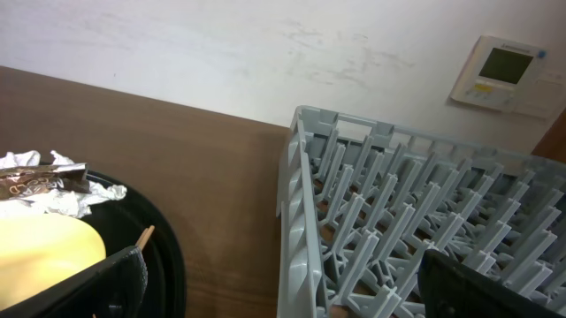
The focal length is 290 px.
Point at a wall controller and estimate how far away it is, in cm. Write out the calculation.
Position in the image: (505, 66)
Opposite edges: (503, 112), (519, 43)
Size in pixels = sqrt((519 - 503)**2 + (112 - 43)**2) = 71 px
Physical size ~ 13.2 cm
Depth = focal length * physical size / size in pixels = 290 * 13.2 / 71 = 53.9 cm
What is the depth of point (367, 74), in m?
0.566
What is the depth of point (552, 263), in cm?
37.1
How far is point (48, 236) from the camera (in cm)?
23.5
